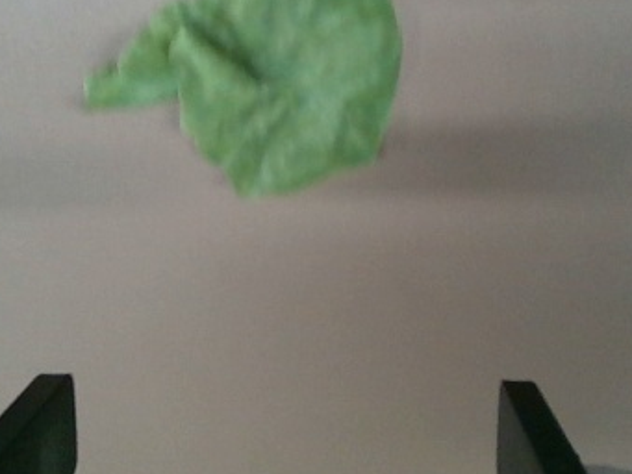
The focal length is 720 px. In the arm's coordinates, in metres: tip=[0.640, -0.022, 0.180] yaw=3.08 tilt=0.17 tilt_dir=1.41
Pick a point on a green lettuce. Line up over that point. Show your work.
Green lettuce: pixel (273, 74)
Going straight down, the gripper lands at: (317, 184)
Gap right in the picture ≈ -0.018 m
Gap up in the picture ≈ 0.052 m
Picture right, in the arm's axes = (cos(yaw), sin(yaw)) = (cos(3.08), sin(3.08)) = (-0.998, 0.062)
Picture up, in the arm's axes = (-sin(yaw), cos(yaw)) = (-0.062, -0.998)
Move = gap right · picture right + gap up · picture up = -0.018 · (-0.998, 0.062) + 0.052 · (-0.062, -0.998) = (0.015, -0.053) m
Target = tip + move = (0.640, -0.022) + (0.015, -0.053) = (0.655, -0.075) m
Length of the move = √(0.015² + (-0.053)²) = 0.055 m
Lined up before moving (within 0.02 m)? 0.055 ≥ 0.02, so no
